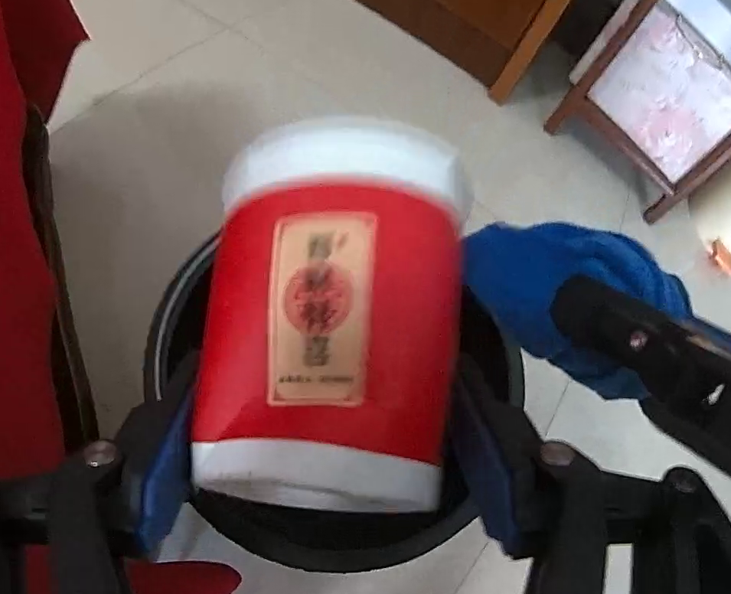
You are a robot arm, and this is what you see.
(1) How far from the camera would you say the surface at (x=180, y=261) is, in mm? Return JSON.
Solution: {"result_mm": 515}
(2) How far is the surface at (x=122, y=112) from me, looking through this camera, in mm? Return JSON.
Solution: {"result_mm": 563}
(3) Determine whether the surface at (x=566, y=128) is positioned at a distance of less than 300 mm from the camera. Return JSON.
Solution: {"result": false}
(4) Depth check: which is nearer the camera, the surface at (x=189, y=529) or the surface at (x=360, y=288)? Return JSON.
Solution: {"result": "surface at (x=360, y=288)"}
